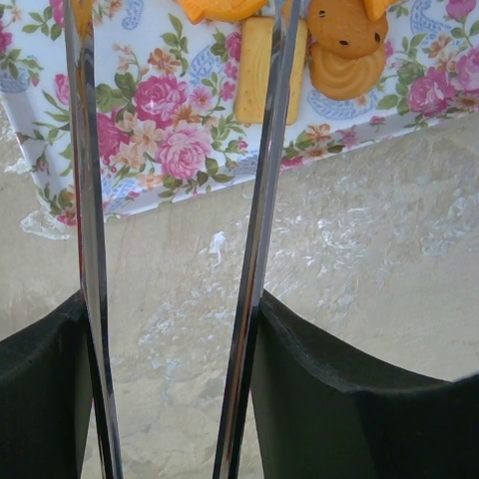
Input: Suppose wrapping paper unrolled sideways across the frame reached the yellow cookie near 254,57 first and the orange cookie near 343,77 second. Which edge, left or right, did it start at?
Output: Left
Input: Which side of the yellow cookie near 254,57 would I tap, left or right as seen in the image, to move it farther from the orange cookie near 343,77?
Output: Right
